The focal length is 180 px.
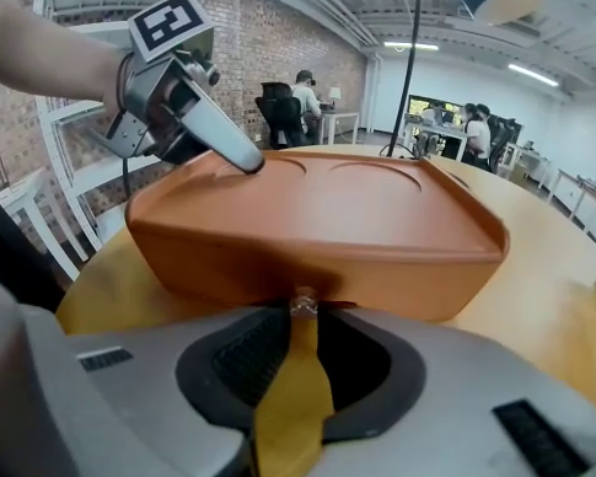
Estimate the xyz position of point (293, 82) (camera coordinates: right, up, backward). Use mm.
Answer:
(-91, 2269, -2139)

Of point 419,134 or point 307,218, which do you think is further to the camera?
point 419,134

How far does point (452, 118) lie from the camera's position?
1.795m

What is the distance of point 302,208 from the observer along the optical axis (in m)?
0.113

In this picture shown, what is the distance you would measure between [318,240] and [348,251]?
1.5 cm

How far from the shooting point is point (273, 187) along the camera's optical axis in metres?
0.133

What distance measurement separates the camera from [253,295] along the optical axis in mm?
119

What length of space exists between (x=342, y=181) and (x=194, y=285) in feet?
0.454

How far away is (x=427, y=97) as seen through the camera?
309.5cm

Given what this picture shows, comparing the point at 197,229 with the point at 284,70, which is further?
the point at 284,70

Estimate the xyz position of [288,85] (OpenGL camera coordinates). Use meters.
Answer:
(-0.098, 1.328, -1.282)

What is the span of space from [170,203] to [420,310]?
191 mm

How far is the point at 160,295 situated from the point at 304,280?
127 millimetres

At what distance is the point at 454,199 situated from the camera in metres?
0.117

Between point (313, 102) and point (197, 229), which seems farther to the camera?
point (313, 102)

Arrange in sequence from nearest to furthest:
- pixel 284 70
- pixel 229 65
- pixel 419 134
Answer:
pixel 229 65
pixel 284 70
pixel 419 134

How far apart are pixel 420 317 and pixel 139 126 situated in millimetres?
286

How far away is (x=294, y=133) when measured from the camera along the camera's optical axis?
1.687 metres

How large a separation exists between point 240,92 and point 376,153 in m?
2.115

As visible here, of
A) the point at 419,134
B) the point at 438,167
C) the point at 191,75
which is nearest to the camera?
the point at 191,75

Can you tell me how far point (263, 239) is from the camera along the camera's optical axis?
91 mm

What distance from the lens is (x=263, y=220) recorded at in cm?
10.3

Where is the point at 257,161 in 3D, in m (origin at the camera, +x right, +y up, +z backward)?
(-0.036, 0.066, -0.149)
